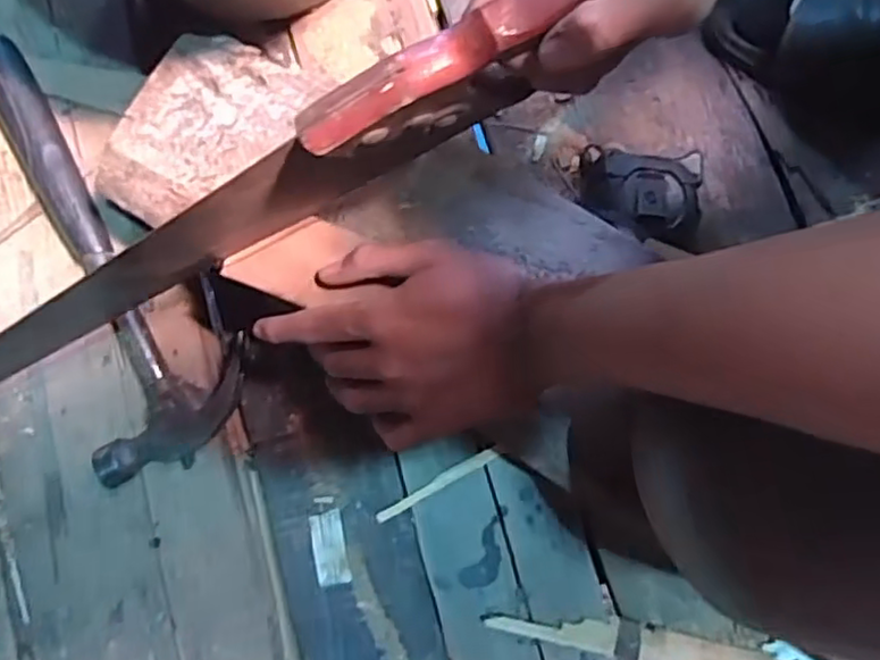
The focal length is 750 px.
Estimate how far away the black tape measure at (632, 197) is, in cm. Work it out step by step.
Opposite edges: (577, 181), (702, 181)
Physical size ≈ 8.7 cm
Apparent size = 702 − 577 = 125 px
Depth = focal length × physical size ÷ apparent size = 750 × 8.7 ÷ 125 = 52.2 cm
